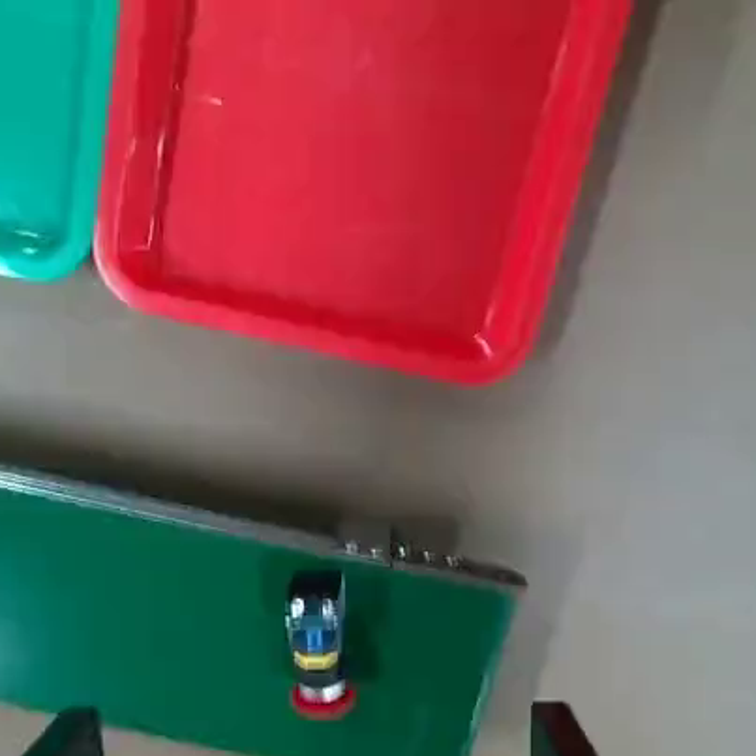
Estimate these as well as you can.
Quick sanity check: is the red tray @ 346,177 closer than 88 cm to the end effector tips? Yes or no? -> Yes
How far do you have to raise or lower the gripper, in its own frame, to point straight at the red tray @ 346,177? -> Up by 18.6 cm
